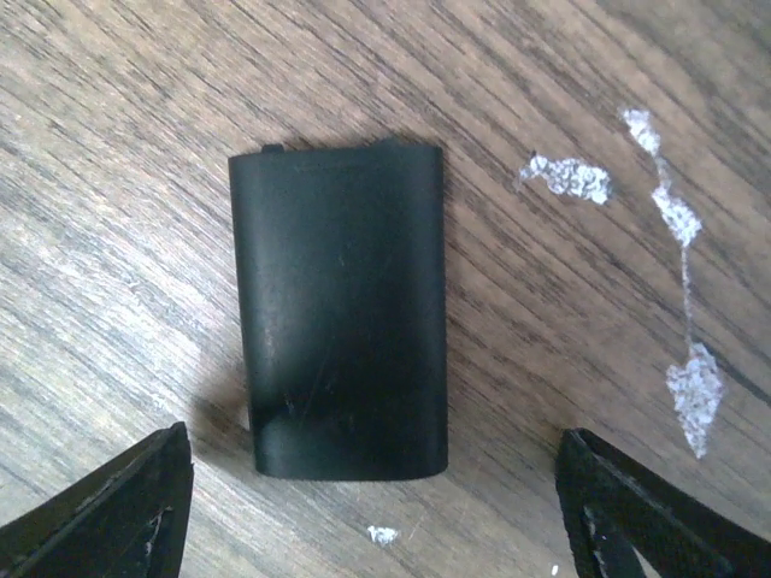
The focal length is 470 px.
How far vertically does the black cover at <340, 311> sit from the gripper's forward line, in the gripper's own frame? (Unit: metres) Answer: 0.031 up
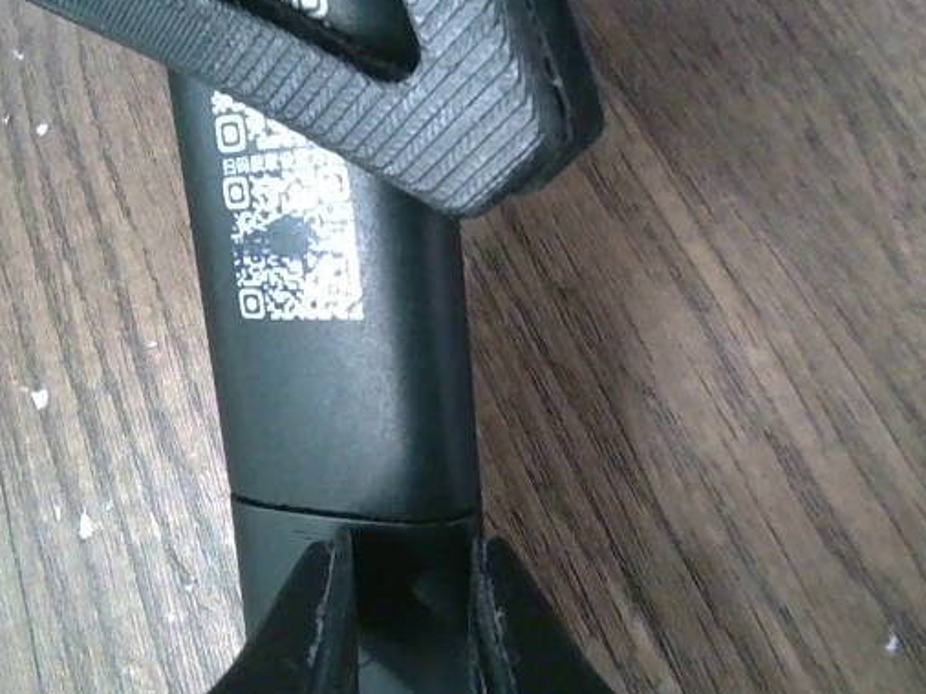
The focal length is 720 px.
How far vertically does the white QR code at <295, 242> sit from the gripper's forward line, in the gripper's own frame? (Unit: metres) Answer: 0.044 up
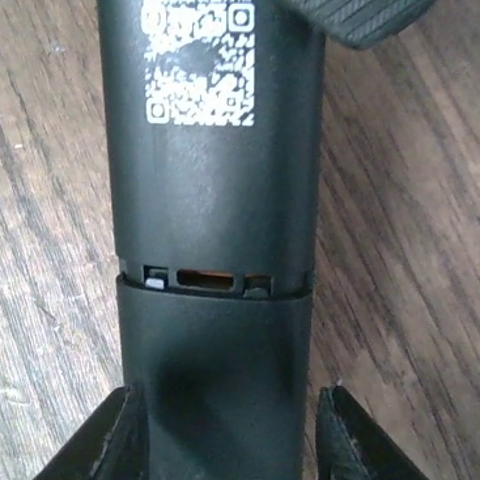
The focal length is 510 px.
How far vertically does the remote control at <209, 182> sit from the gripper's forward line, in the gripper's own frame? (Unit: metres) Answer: 0.042 up
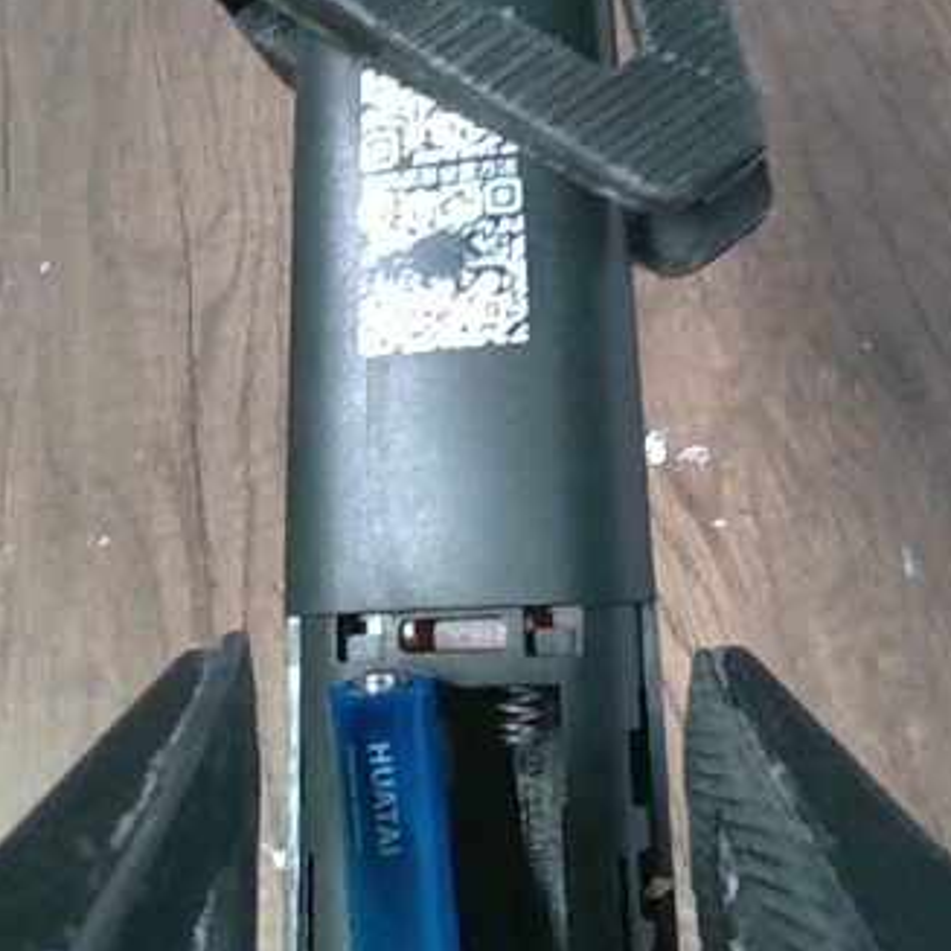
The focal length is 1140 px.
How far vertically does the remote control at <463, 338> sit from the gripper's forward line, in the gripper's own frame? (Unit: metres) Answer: 0.018 up
